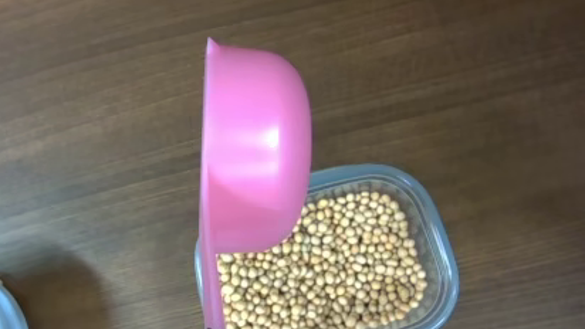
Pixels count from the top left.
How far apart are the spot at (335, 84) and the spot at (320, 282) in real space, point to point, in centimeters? 17.4 cm
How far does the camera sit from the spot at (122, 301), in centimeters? 35.9 cm
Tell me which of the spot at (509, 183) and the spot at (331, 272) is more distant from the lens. the spot at (509, 183)
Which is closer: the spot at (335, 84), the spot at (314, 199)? the spot at (314, 199)
